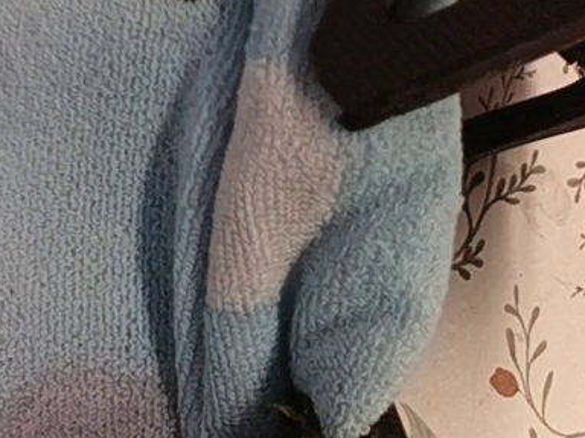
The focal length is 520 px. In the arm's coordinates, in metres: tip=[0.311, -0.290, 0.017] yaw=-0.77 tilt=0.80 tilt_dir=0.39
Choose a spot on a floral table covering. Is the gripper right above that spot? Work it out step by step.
Floral table covering: at (572, 394)
Where the gripper would land: (306, 396)
Offset right in the image ≈ 0.089 m
Offset up in the image ≈ -0.011 m
Image right, in the arm's axes = (cos(yaw), sin(yaw)) = (cos(-0.77), sin(-0.77)) = (0.718, -0.696)
Image up, in the arm's axes = (-sin(yaw), cos(yaw)) = (0.696, 0.718)
Move = offset right × image right + offset up × image up = 0.089 × (0.718, -0.696) + (-0.011) × (0.696, 0.718) = (0.056, -0.070) m
New position = tip + move = (0.311, -0.290) + (0.056, -0.070) = (0.367, -0.360) m
Length of the move = √(0.056² + (-0.070)²) = 0.090 m
Lined up (within 0.02 m)? 0.090 ≥ 0.02, so no
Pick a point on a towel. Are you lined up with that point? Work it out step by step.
Towel: at (127, 234)
Where the gripper would land: (306, 396)
Offset right in the image ≈ -0.041 m
Offset up in the image ≈ 0.035 m
Image right, in the arm's axes = (cos(yaw), sin(yaw)) = (cos(-0.77), sin(-0.77)) = (0.718, -0.696)
Image up, in the arm's axes = (-sin(yaw), cos(yaw)) = (0.696, 0.718)
Move = offset right × image right + offset up × image up = -0.041 × (0.718, -0.696) + 0.035 × (0.696, 0.718) = (-0.005, 0.054) m
New position = tip + move = (0.311, -0.290) + (-0.005, 0.054) = (0.306, -0.236) m
Length of the move = √((-0.005)² + 0.054²) = 0.054 m
Lined up (within 0.02 m)? 0.054 ≥ 0.02, so no
